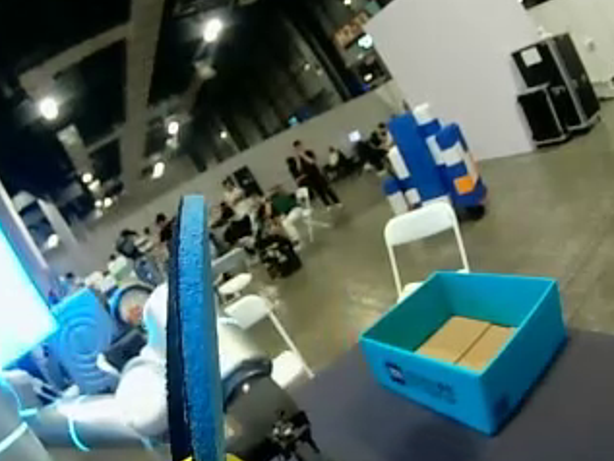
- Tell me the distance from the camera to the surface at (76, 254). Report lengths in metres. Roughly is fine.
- 5.6 metres
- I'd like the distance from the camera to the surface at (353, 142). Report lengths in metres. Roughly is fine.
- 7.3 metres
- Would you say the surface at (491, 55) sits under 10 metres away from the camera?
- yes
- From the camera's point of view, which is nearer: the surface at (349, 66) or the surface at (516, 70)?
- the surface at (516, 70)
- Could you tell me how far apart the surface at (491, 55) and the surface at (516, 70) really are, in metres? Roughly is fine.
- 0.4 metres
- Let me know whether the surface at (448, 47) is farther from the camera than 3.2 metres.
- yes
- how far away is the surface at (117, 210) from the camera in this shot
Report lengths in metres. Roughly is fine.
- 6.2 metres
